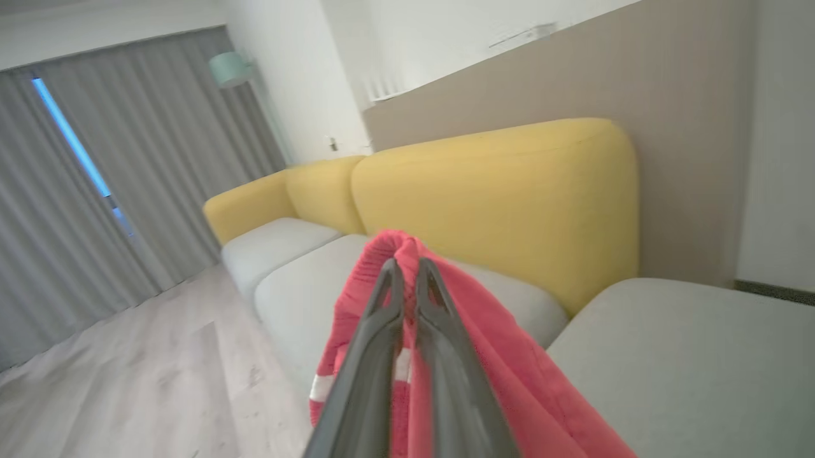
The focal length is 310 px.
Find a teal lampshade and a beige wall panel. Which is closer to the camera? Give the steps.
Teal lampshade: at (230, 69), depth: about 249.4 cm
Beige wall panel: at (668, 96), depth: about 68.2 cm
Comparison: 68.2 < 249.4
Closer: beige wall panel
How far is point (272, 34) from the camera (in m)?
2.123
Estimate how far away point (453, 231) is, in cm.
101.3
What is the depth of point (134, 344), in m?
1.978
